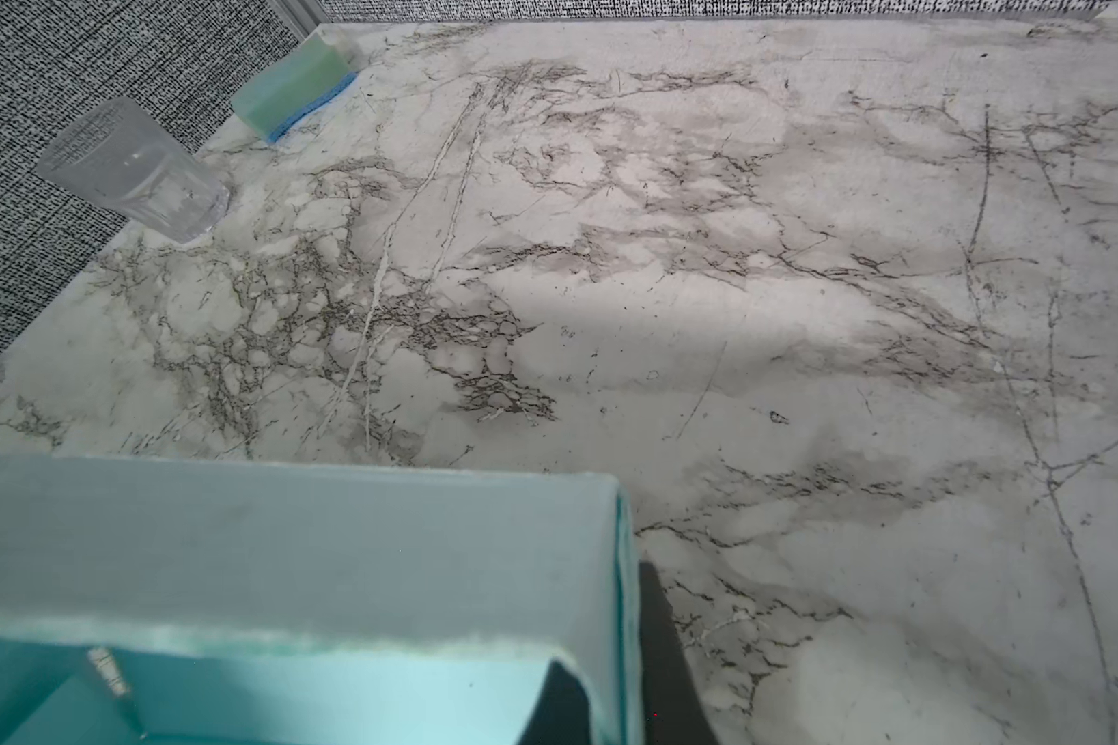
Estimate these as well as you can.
Q: Length of the sponge?
A: 109 millimeters.
